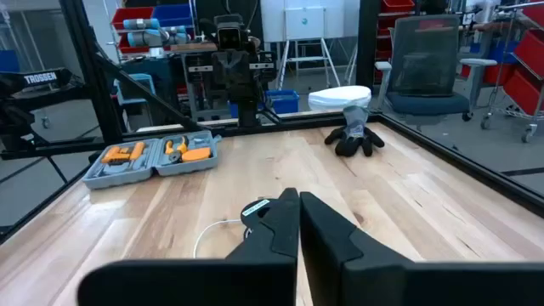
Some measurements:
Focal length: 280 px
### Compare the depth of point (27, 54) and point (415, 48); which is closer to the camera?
Point (415, 48)

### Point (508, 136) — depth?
Approx. 2.47 meters

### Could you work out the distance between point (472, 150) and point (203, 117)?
Approx. 2.43 meters

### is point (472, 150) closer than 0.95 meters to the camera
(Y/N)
N

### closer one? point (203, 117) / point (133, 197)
Point (133, 197)

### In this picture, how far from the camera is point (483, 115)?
Approx. 3.00 meters

